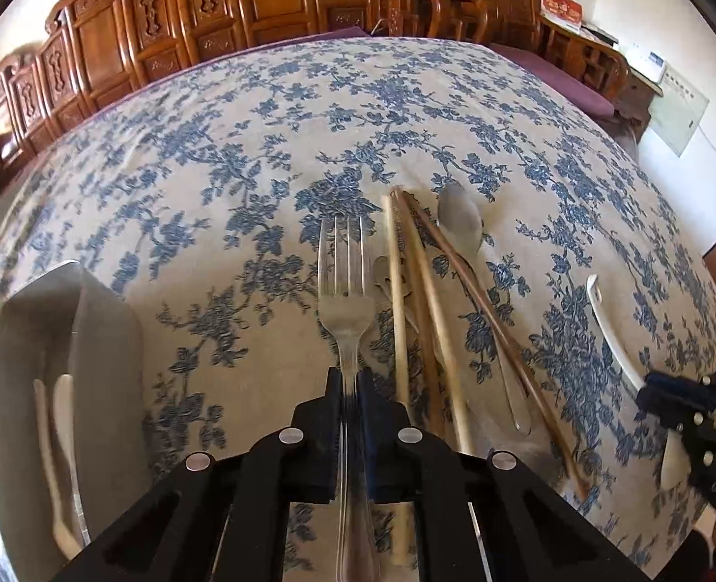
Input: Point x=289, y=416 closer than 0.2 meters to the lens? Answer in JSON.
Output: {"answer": true}
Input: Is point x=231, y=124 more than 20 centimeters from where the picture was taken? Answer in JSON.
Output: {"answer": true}
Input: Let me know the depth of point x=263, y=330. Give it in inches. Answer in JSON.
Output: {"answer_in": 5.7}
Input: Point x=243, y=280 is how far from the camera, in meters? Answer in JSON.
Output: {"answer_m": 0.160}
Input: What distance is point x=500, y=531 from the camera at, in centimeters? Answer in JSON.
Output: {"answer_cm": 4.7}
